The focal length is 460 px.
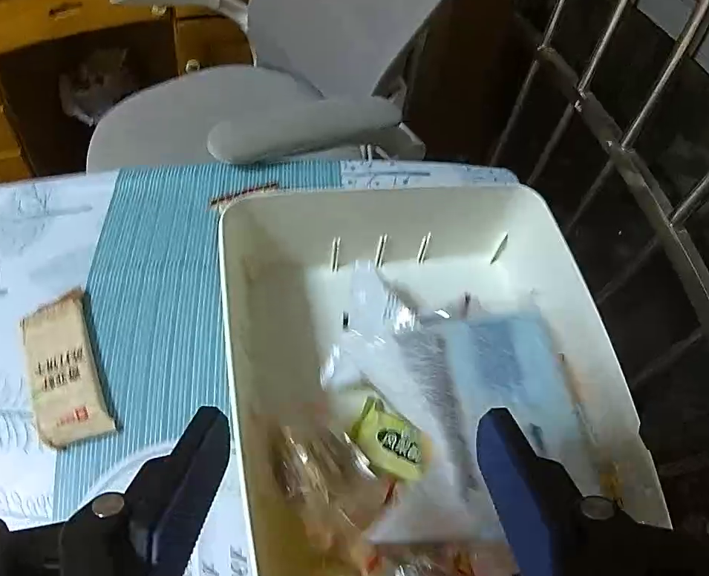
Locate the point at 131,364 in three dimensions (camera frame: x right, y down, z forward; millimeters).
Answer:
(-172, 58, 319)

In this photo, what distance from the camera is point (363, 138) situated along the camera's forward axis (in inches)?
19.94

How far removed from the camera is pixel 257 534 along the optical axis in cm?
20.2

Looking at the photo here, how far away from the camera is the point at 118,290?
0.352 meters

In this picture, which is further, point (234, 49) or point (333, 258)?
point (234, 49)

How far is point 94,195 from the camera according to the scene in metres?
0.405

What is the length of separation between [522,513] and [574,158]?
0.601 metres

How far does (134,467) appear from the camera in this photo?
0.912 feet

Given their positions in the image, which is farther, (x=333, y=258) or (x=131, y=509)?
(x=333, y=258)

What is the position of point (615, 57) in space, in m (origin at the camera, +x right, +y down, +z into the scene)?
(0.329, -0.293, 0.455)

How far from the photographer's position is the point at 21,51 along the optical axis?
879 millimetres

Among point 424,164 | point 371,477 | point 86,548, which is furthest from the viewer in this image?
point 424,164

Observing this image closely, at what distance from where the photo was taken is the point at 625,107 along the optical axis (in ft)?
1.507

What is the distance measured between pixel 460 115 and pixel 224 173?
1.936 feet

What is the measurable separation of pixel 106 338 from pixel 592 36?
2.175 feet

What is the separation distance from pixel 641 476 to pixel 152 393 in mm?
348

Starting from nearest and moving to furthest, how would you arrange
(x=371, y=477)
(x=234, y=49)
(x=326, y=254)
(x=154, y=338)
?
(x=371, y=477), (x=154, y=338), (x=326, y=254), (x=234, y=49)

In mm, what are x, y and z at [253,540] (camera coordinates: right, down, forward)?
(-48, 121, 192)

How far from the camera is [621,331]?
50.3cm

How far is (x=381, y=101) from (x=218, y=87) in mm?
462

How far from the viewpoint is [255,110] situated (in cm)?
79.5

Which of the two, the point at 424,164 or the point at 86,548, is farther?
the point at 424,164

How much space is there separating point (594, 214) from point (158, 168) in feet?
1.741
